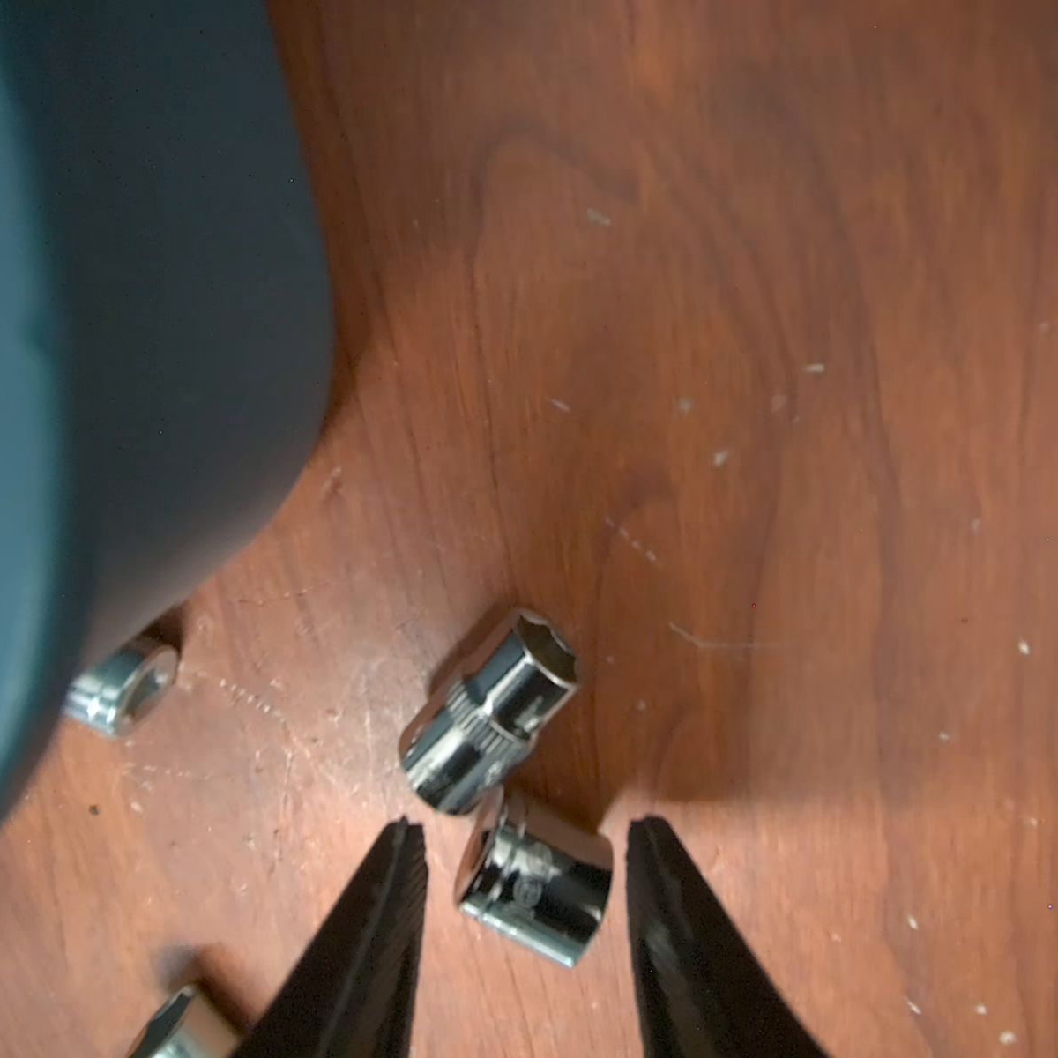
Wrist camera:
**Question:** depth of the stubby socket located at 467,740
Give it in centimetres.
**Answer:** About 8.7 centimetres from the camera.

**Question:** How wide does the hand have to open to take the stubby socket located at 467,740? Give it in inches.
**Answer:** Somewhere near 0.6 inches.

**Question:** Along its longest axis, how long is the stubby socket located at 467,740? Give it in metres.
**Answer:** Best guess, 0.031 metres.

